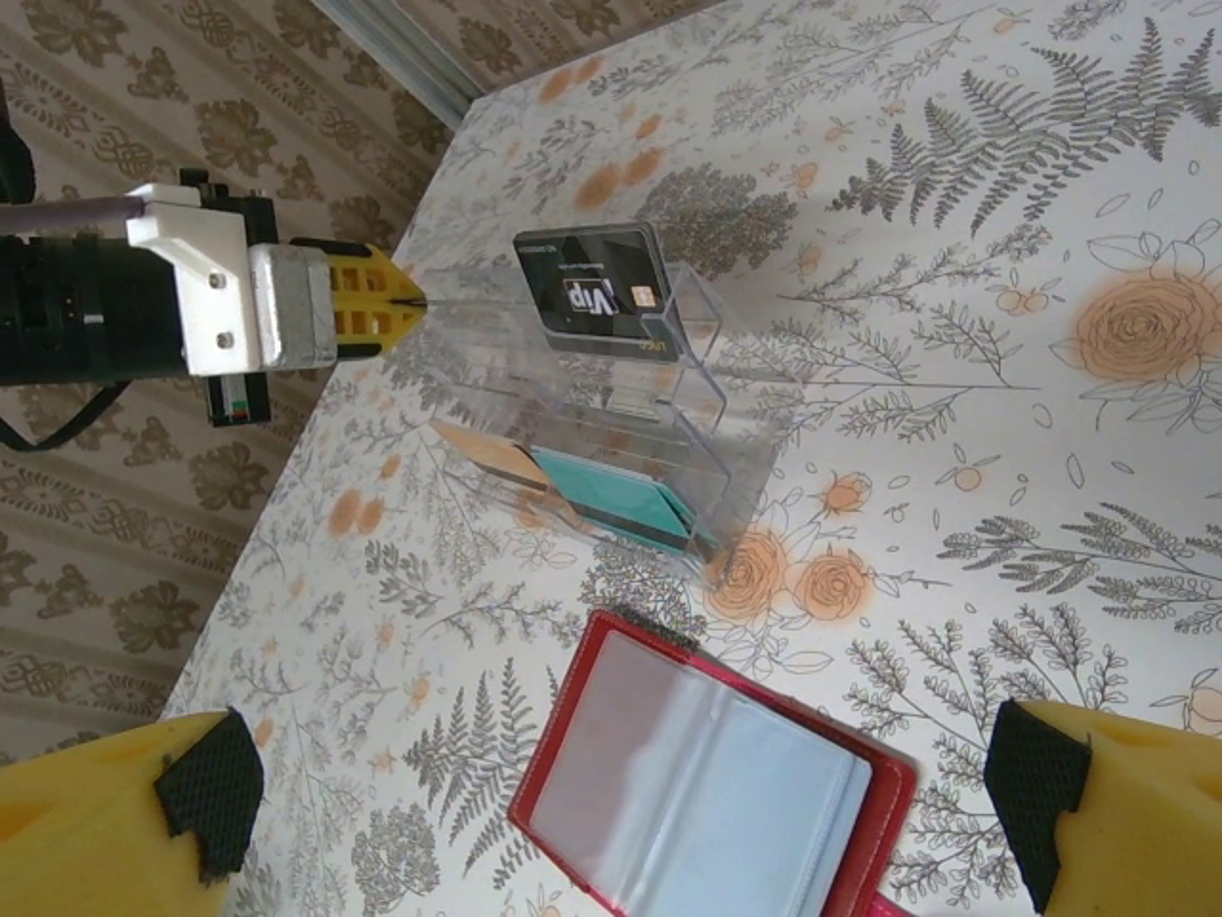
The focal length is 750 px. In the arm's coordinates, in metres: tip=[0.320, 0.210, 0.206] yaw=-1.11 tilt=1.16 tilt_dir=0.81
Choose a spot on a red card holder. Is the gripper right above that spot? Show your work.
Red card holder: at (892, 774)
Spot straight below the gripper: (1025, 865)
Error right in the image ≈ -0.031 m
Error up in the image ≈ 0.029 m
Image right, in the arm's axes = (cos(yaw), sin(yaw)) = (cos(-1.11), sin(-1.11)) = (0.445, -0.896)
Image up, in the arm's axes = (-sin(yaw), cos(yaw)) = (0.896, 0.445)
Move = error right * image right + error up * image up = -0.031 * (0.445, -0.896) + 0.029 * (0.896, 0.445) = (0.012, 0.041) m
Goal = tip + move = (0.320, 0.210) + (0.012, 0.041) = (0.332, 0.251) m
Length of the move = sqrt(0.012^2 + 0.041^2) = 0.043 m
Lined up (within 0.02 m)? 0.043 >= 0.02, so no
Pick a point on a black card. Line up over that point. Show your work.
Black card: at (596, 277)
Spot straight below the gripper: (1025, 865)
Error right in the image ≈ -0.073 m
Error up in the image ≈ 0.207 m
Image right, in the arm's axes = (cos(yaw), sin(yaw)) = (cos(-1.11), sin(-1.11)) = (0.445, -0.896)
Image up, in the arm's axes = (-sin(yaw), cos(yaw)) = (0.896, 0.445)
Move = error right * image right + error up * image up = -0.073 * (0.445, -0.896) + 0.207 * (0.896, 0.445) = (0.153, 0.158) m
Goal = tip + move = (0.320, 0.210) + (0.153, 0.158) = (0.473, 0.368) m
Length of the move = sqrt(0.153^2 + 0.158^2) = 0.220 m
Lined up before the move (within 0.02 m)? 0.220 >= 0.02, so no
